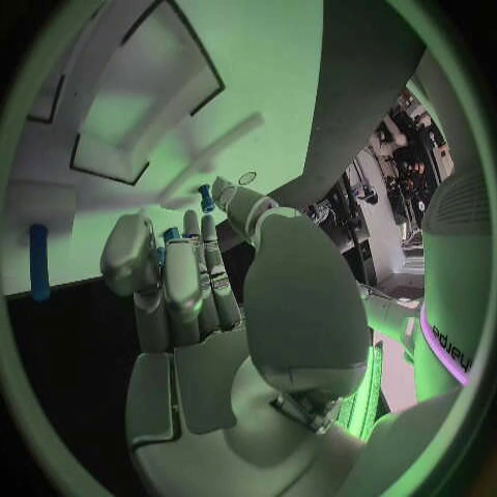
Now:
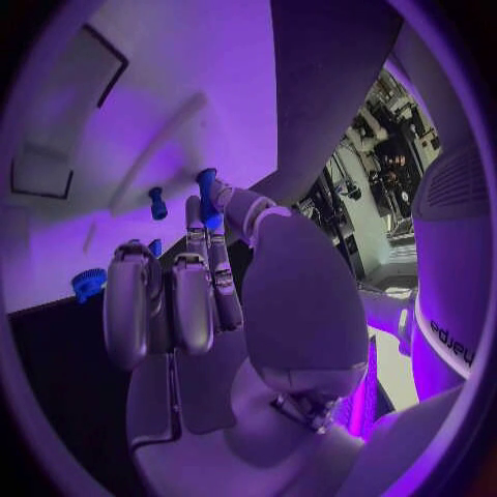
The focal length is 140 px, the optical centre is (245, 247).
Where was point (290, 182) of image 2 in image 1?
[312, 185]
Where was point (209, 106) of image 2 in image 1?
[262, 122]
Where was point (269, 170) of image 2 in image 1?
[297, 174]
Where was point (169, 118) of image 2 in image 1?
[230, 129]
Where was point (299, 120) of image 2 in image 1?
[327, 134]
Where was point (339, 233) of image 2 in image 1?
[354, 237]
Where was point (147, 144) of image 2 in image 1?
[208, 147]
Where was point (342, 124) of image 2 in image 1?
[363, 136]
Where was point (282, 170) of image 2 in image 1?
[306, 174]
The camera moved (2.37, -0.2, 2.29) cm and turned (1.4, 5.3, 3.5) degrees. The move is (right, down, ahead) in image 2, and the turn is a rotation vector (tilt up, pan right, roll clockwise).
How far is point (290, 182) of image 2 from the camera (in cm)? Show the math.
In image 1: (312, 185)
Lens distortion: too large to triangulate
Depth ≈ 31.9 cm
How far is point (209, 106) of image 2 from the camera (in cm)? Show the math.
In image 1: (262, 122)
Lens distortion: too large to triangulate
Depth ≈ 7.2 cm
